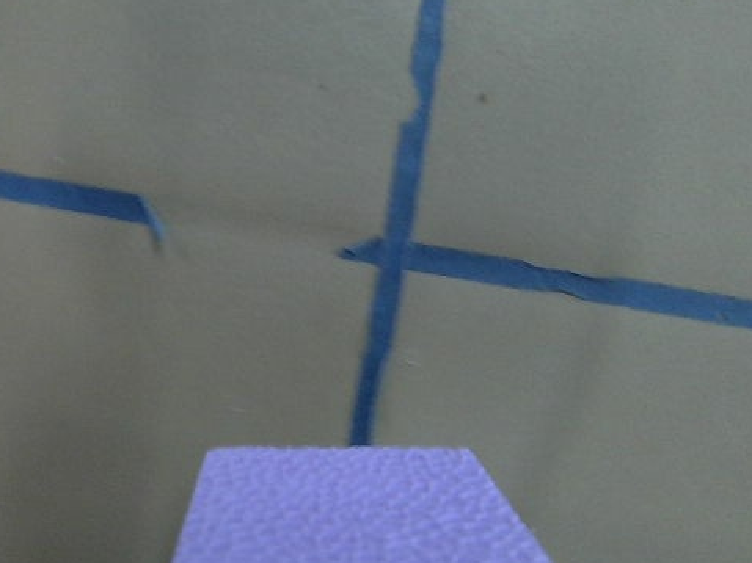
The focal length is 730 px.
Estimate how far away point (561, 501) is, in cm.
25.5
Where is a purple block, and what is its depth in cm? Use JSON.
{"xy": [357, 552], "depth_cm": 10.7}
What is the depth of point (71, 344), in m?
0.262
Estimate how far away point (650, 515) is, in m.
0.254
